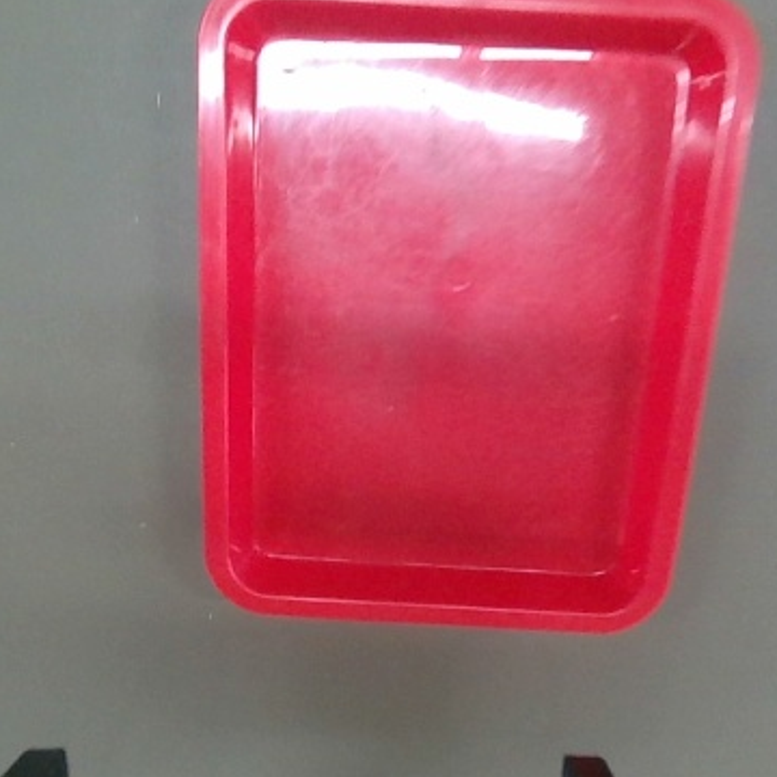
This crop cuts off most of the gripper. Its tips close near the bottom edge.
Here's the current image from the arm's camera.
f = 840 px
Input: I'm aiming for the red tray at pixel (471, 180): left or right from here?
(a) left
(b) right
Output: b
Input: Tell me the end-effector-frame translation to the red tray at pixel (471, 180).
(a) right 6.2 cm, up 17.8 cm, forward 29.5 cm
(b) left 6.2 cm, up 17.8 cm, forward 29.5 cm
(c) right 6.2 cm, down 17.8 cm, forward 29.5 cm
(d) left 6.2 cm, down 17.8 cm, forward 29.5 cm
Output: a
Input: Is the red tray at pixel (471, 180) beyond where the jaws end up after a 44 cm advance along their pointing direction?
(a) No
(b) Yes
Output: a
